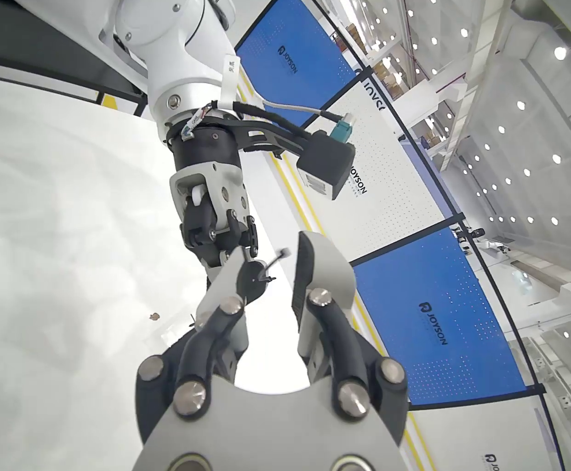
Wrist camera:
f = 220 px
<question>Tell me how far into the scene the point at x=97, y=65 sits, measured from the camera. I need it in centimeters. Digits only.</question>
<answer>59.4</answer>
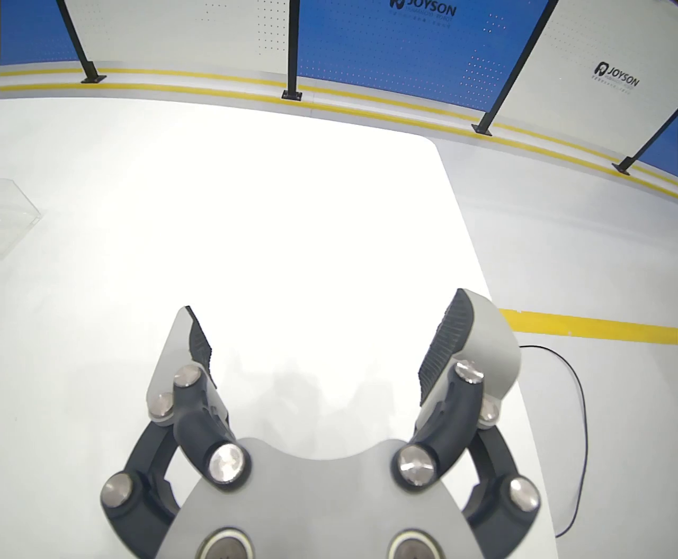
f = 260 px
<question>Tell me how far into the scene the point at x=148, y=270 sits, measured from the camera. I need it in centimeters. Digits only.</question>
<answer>22.3</answer>
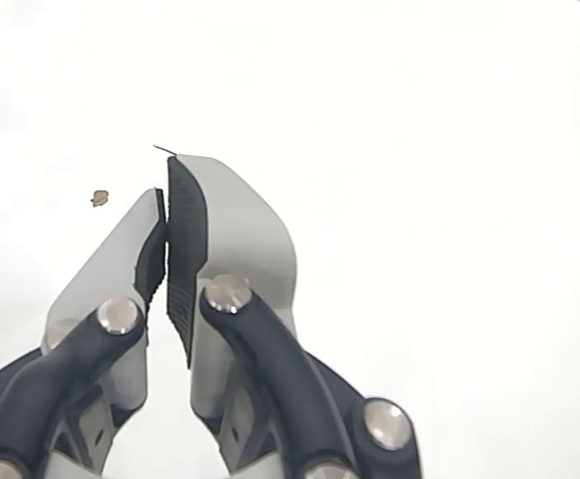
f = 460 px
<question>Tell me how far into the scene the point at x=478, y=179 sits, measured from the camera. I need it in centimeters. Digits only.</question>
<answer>38.3</answer>
